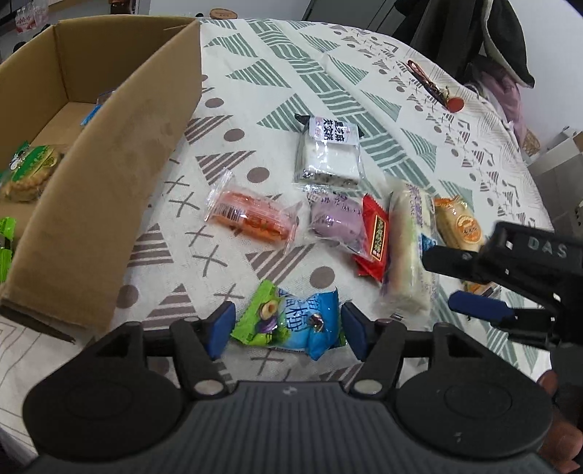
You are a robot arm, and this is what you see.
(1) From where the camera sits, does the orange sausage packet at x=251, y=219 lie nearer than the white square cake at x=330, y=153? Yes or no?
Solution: yes
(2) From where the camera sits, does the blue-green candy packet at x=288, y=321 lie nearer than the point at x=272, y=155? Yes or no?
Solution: yes
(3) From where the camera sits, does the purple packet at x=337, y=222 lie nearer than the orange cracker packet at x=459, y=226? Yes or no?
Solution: yes
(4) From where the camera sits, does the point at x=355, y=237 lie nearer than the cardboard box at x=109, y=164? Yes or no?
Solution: no
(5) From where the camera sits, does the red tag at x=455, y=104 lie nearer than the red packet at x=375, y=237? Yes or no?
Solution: no
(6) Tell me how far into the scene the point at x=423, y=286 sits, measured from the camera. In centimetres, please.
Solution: 17.7
